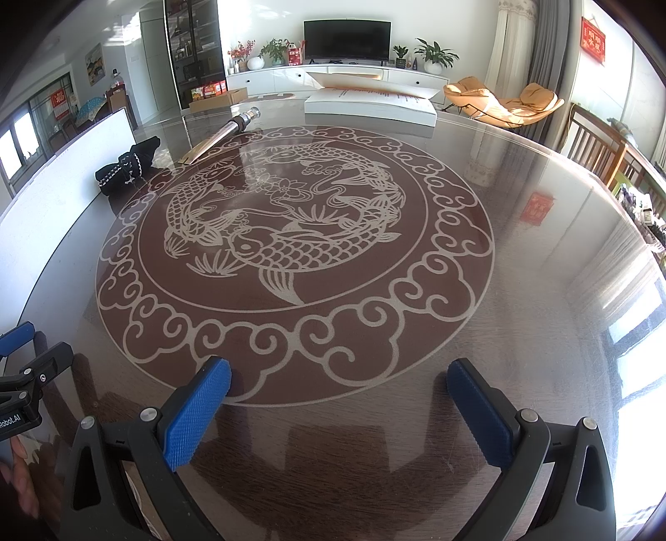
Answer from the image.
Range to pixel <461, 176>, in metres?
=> 0.22m
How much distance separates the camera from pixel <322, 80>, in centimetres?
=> 34cm
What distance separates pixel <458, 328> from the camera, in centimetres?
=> 13cm
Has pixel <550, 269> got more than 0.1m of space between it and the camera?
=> yes
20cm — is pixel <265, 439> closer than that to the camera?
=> yes
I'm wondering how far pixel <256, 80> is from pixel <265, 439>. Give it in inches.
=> 125in
